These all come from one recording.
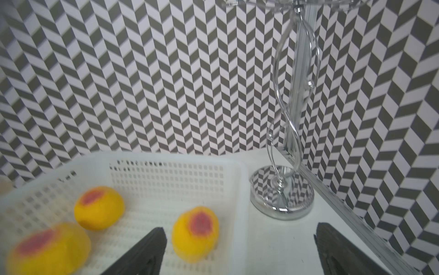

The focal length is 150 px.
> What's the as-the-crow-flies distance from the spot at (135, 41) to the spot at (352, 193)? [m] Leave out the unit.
0.571
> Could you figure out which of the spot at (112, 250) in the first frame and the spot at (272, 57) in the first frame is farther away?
spot at (272, 57) in the first frame
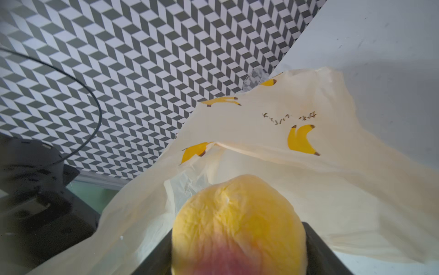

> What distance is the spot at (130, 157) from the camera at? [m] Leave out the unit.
0.611
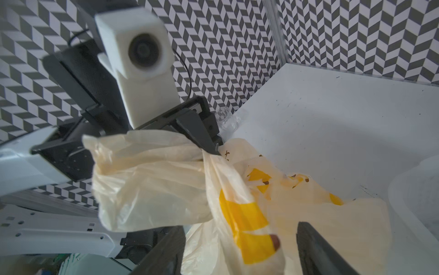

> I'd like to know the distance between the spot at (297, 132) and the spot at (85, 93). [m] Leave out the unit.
0.478
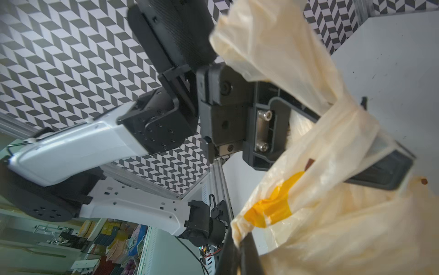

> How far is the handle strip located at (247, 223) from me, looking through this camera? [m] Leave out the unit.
0.080
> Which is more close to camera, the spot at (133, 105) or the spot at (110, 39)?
spot at (133, 105)
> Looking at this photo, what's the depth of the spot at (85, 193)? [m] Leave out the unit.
0.278
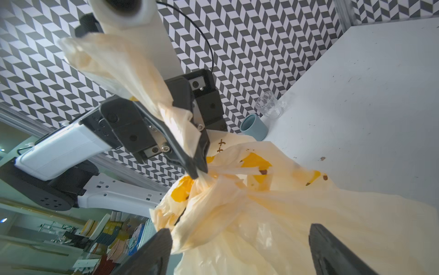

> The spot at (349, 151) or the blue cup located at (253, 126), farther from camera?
blue cup located at (253, 126)
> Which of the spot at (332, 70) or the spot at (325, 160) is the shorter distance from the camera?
spot at (325, 160)
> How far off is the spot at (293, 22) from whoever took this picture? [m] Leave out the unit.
0.547
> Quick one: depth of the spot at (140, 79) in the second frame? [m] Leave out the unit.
0.455
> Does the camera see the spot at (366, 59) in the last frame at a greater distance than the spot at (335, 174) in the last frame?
Yes.
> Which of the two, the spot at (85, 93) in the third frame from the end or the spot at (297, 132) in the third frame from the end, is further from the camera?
spot at (297, 132) in the third frame from the end
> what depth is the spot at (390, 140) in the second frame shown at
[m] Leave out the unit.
0.239
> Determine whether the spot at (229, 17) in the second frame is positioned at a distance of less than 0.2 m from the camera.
No.
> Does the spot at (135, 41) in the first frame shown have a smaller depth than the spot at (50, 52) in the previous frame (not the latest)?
Yes.
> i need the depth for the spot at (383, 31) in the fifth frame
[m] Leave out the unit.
0.438
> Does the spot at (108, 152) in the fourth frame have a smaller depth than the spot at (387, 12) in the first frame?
Yes.
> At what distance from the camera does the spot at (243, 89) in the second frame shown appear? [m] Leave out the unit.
0.545
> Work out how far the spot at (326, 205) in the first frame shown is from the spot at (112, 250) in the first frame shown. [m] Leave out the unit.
0.417
